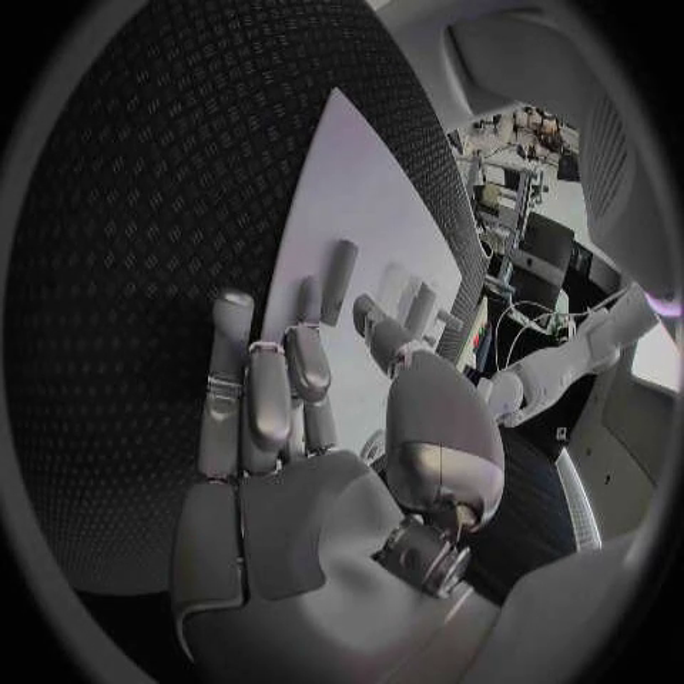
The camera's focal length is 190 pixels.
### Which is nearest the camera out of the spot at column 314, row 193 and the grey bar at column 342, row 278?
It looks like the spot at column 314, row 193 is nearer.

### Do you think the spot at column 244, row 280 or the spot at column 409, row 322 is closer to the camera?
That's the spot at column 244, row 280.

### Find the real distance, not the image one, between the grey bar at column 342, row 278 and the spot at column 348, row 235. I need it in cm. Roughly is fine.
Close to 3 cm.

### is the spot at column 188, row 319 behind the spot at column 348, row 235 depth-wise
No.

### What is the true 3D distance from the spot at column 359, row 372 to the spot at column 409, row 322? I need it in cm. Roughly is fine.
About 7 cm, straight-line.

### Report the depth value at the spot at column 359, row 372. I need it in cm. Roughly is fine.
About 21 cm from the camera.

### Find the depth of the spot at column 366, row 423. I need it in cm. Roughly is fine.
I'd estimate 28 cm.

